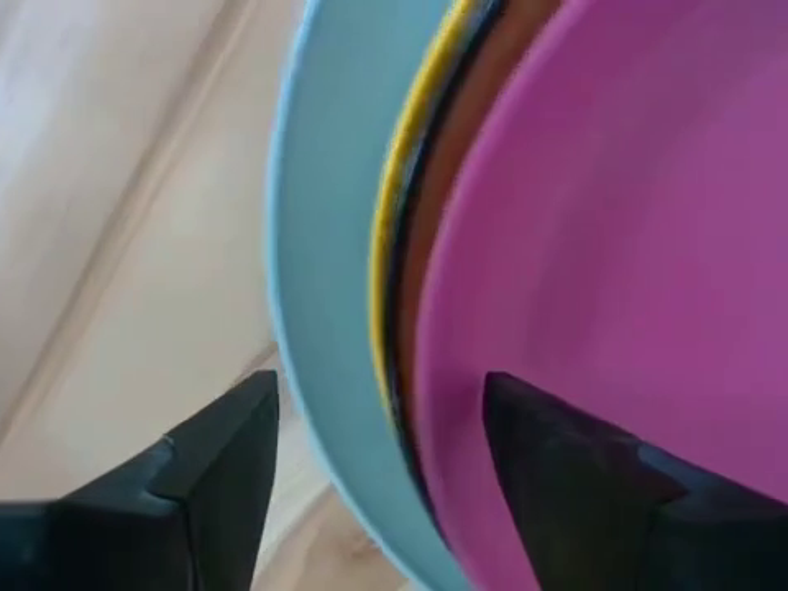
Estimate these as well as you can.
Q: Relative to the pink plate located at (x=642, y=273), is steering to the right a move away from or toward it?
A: Toward.
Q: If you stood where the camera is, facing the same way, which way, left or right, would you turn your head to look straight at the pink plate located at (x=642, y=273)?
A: Right.
